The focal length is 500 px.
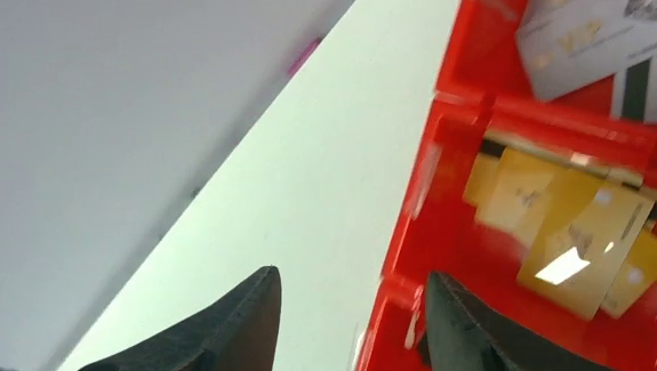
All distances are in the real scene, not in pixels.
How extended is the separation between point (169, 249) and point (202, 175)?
11.1 centimetres

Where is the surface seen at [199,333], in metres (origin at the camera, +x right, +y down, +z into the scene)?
(-0.024, 0.027, 0.091)

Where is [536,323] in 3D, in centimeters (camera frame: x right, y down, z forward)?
(14.1, 9.3, 32.1)

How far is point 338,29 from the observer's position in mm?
428

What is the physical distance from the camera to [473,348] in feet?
0.277

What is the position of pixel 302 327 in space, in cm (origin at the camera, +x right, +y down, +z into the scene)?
(-2.4, 13.4, 46.4)

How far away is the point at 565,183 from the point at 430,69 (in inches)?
5.24

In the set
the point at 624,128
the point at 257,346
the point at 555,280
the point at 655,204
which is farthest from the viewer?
the point at 555,280

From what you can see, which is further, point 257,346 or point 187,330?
point 257,346

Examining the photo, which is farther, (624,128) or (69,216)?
(69,216)

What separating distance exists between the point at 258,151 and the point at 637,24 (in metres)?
0.328

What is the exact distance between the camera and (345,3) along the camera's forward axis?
0.423 m

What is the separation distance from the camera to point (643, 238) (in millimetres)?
284

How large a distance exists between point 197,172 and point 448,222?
0.289 meters

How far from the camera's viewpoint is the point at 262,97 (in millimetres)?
477

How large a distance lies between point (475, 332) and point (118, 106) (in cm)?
36.7

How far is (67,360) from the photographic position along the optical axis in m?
0.748

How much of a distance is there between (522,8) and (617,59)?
6.7 centimetres

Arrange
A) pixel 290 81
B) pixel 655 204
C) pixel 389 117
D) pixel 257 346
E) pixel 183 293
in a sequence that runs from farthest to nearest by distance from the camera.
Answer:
pixel 183 293 > pixel 290 81 > pixel 389 117 > pixel 655 204 > pixel 257 346

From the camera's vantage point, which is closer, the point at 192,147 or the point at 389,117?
the point at 389,117

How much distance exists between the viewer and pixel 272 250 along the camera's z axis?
19.02 inches

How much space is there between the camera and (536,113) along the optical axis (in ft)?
0.830

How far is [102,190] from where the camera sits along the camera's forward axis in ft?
1.537
